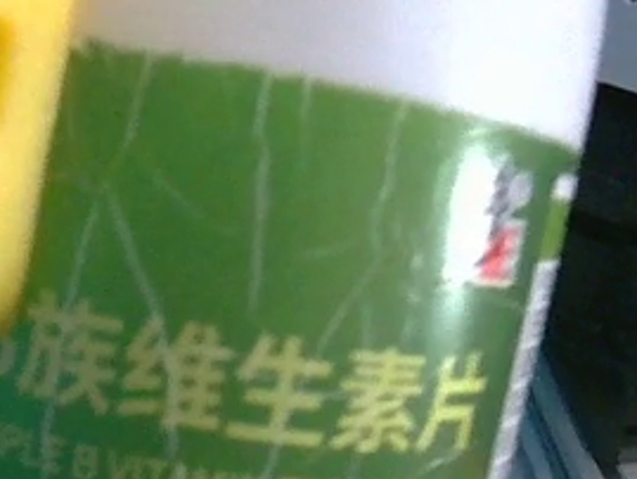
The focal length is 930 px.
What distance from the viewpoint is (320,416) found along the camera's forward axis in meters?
0.055

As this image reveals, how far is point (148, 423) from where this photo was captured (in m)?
0.052

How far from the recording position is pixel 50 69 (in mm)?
47

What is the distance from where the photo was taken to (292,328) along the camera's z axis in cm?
5.3

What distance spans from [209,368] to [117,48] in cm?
1.8

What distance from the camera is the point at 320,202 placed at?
2.05 inches

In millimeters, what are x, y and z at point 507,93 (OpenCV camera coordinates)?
(12, -9, 59)

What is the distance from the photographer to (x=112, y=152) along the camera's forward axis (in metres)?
0.049

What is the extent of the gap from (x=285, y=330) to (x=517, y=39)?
0.024 meters

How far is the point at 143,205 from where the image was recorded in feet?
0.162

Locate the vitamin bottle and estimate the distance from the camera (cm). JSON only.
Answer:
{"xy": [275, 326], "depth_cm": 5.2}

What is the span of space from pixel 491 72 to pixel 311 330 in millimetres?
20

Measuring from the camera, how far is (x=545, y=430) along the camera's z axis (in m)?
0.432

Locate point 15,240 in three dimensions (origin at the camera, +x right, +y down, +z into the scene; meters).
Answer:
(-0.016, 0.000, 0.049)
